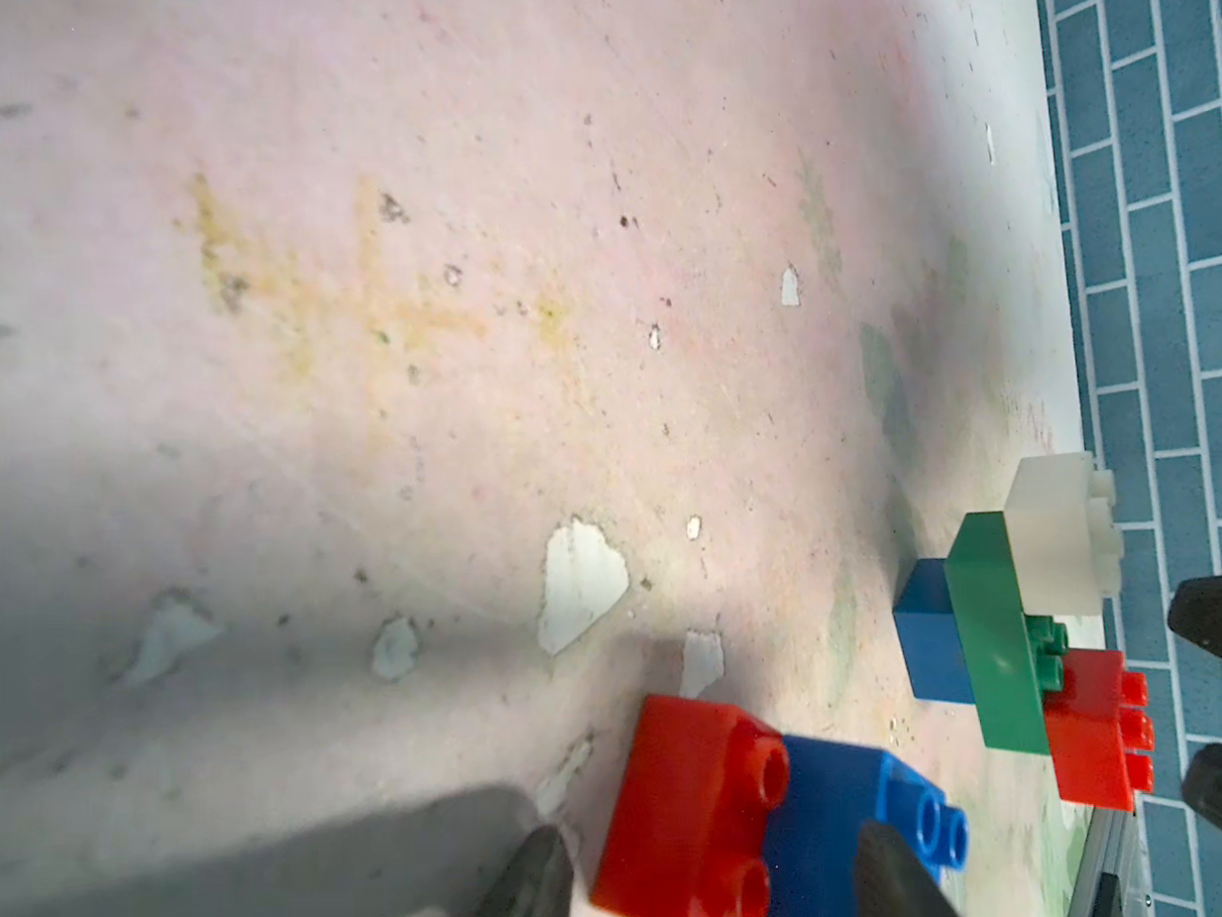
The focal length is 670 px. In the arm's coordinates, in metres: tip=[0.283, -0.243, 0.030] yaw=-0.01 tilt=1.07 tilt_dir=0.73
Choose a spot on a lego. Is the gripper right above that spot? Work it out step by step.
Lego: at (707, 769)
Going straight down, the gripper lands at: (710, 833)
Gap right in the picture ~ 0.001 m
Gap up in the picture ~ 0.008 m
Picture right, in the arm's axes = (cos(yaw), sin(yaw)) = (cos(-0.01), sin(-0.01)) = (1.000, -0.010)
Picture up, in the arm's axes = (-sin(yaw), cos(yaw)) = (0.010, 1.000)
Move = gap right * picture right + gap up * picture up = 0.001 * (1.000, -0.010) + 0.008 * (0.010, 1.000) = (0.001, 0.008) m
Goal = tip + move = (0.283, -0.243) + (0.001, 0.008) = (0.284, -0.235) m
Distance to move = sqrt(0.001**2 + 0.008**2) = 0.008 m
Lined up (within 0.02 m)? 0.008 < 0.02, so yes
